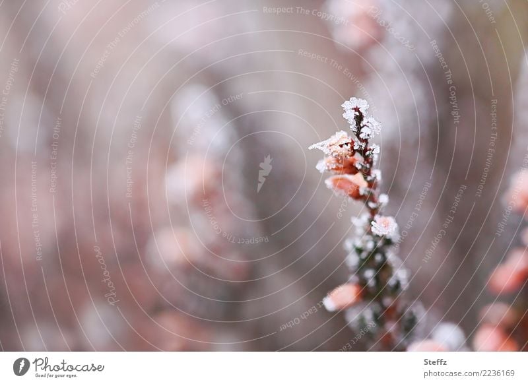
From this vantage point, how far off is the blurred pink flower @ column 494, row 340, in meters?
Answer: About 0.070 meters.
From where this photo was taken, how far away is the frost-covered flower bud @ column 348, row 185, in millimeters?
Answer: About 67 millimeters.
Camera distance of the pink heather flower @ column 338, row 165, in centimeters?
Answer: About 6.7 centimeters.
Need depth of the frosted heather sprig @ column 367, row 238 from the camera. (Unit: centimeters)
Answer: About 6.8 centimeters.
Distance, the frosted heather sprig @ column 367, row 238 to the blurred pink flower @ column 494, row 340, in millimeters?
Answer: About 21 millimeters.
